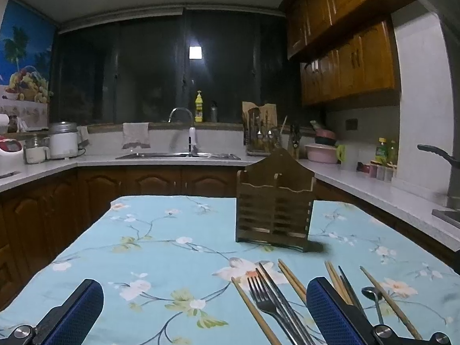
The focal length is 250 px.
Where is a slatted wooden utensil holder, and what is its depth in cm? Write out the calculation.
Pixel: (275, 197)
Edges: (236, 193), (313, 202)
Size in pixels = √((313 − 236)² + (202 − 193)²) = 78 px
Physical size ≈ 14.3 cm
Distance from the camera = focal length × physical size ÷ size in pixels = 250 × 14.3 ÷ 78 = 45.8 cm
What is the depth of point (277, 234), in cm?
45.0
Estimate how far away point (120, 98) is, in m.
2.02
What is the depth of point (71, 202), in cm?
143.8
